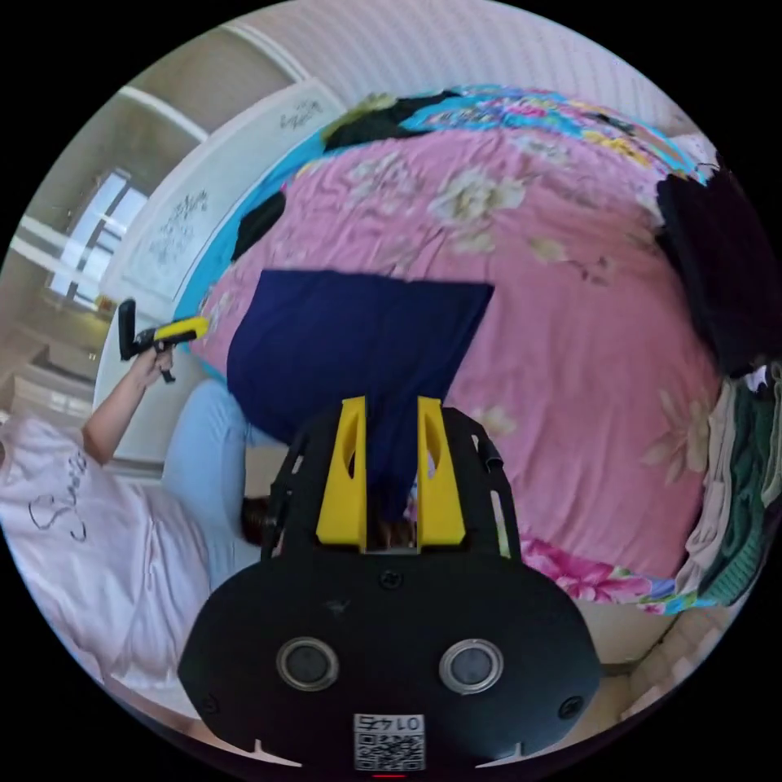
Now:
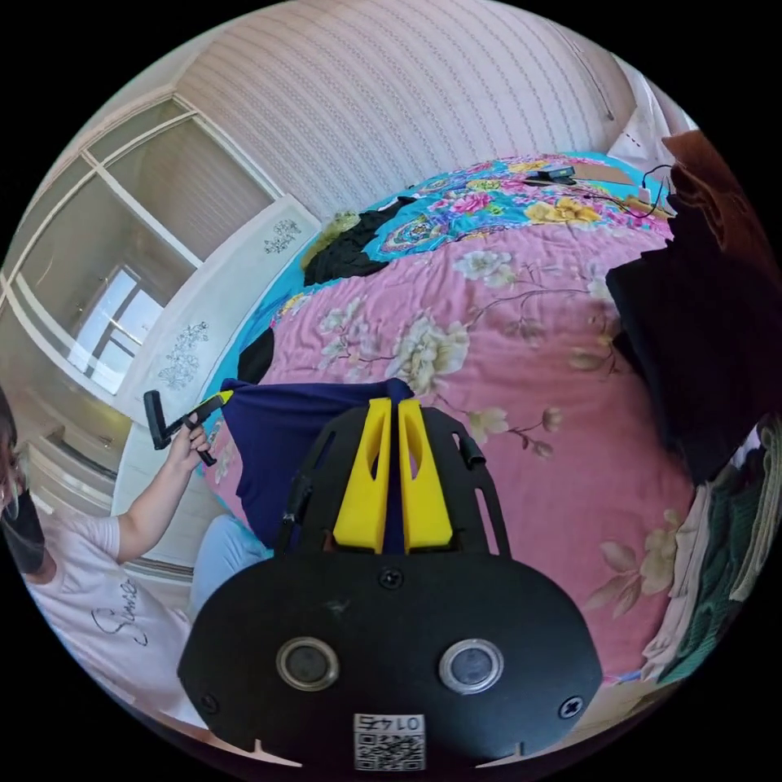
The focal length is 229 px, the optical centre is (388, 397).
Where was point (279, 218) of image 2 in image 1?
[300, 97]
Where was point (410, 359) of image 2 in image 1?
[458, 196]
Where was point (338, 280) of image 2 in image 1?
[369, 143]
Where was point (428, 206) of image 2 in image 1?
[477, 102]
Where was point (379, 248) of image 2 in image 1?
[420, 123]
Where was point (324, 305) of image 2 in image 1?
[352, 160]
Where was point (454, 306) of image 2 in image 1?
[509, 165]
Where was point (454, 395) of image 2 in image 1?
[509, 223]
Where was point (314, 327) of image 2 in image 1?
[340, 176]
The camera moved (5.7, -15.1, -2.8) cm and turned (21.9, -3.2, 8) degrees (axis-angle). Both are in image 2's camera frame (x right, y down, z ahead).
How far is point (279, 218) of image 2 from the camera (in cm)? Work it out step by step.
In image 1: (300, 97)
Lens distortion: too large to triangulate
Depth by eye ~ 127.4 cm
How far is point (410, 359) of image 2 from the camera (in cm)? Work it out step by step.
In image 1: (458, 196)
Lens distortion: too large to triangulate
Depth by eye ~ 41.3 cm
